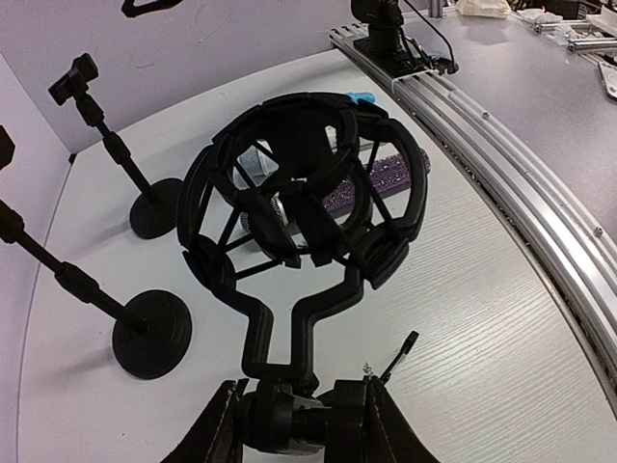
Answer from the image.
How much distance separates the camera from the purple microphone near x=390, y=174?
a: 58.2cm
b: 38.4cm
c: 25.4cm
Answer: b
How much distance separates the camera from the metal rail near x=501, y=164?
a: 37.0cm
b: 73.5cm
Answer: a
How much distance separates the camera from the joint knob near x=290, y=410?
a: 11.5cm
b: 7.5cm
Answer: b
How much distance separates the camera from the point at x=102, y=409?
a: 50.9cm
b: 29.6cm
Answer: b
